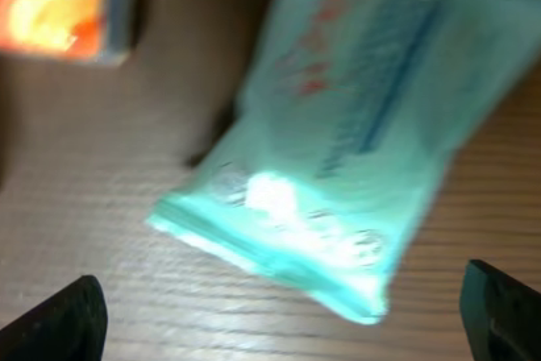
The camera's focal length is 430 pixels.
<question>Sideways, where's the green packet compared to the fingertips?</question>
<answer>right: 0.038 metres</answer>
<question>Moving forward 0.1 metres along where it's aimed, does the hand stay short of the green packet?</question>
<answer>nope</answer>
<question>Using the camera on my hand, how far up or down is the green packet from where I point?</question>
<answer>up: 0.057 metres</answer>
